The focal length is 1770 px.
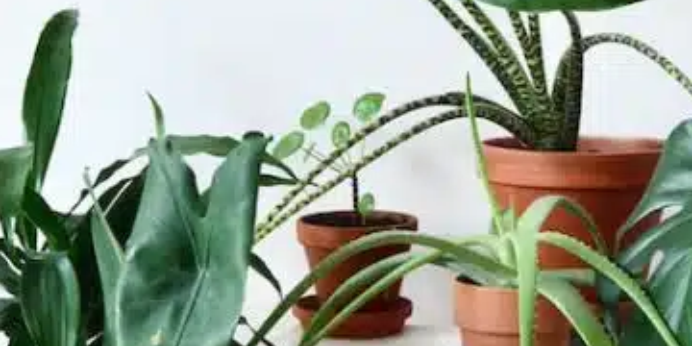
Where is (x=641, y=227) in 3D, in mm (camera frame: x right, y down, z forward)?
(256, 48, 1521)

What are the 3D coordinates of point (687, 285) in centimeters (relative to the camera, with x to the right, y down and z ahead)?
(22, 7, 115)

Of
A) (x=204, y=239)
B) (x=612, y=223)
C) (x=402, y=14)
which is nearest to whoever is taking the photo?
(x=204, y=239)

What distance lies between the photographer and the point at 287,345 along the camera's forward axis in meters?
1.58

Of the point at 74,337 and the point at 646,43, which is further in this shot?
the point at 646,43

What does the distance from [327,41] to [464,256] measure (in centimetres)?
58

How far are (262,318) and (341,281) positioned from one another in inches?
8.1

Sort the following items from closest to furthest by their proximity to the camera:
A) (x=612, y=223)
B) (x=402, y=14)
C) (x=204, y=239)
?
1. (x=204, y=239)
2. (x=612, y=223)
3. (x=402, y=14)

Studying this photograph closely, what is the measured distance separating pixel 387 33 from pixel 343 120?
0.10 meters

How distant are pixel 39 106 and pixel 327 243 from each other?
1.06ft

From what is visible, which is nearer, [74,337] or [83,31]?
[74,337]

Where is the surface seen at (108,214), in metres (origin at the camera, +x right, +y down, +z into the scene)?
(-0.19, 0.03, 1.43)

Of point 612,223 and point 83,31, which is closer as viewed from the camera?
point 612,223

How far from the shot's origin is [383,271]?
1.37 m

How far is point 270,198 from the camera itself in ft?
6.12

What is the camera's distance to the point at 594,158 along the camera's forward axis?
1501 millimetres

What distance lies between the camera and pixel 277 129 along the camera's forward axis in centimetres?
185

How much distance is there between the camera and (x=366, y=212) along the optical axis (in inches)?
66.2

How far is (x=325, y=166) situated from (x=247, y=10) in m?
0.28

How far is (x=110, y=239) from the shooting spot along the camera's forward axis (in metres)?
1.26

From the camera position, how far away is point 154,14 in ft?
6.13

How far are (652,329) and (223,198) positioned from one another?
307mm

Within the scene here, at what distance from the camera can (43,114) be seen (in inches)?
56.4
